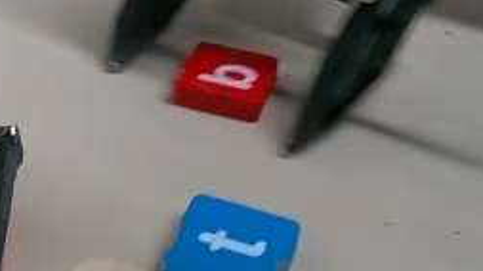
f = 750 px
Query: Tell me how wide the red block at pixel [222, 81] is. Answer in a sentence.
Result: I'd estimate 0.031 m.
Query: From where the camera stands, is the red block at pixel [222, 81] or the blue block at pixel [235, 249] closer? Answer in a sentence.
Result: Pretty sure it's the blue block.
